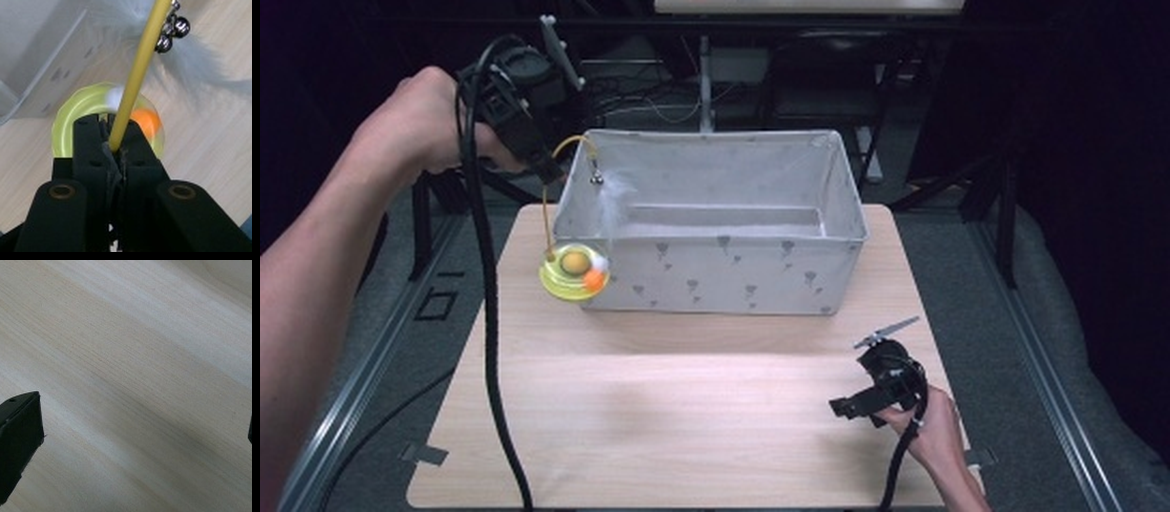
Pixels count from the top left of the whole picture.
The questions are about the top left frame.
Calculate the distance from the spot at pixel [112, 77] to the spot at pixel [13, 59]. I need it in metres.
Best guess: 0.151 metres.

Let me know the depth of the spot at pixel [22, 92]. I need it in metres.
0.466 metres or so.

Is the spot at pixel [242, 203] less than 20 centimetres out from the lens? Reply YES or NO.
NO

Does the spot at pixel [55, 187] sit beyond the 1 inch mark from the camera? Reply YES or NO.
YES

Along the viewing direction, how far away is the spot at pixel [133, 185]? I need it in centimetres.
The spot at pixel [133, 185] sits about 8.6 centimetres away.

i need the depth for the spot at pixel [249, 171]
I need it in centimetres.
Depth: 48.5 centimetres.

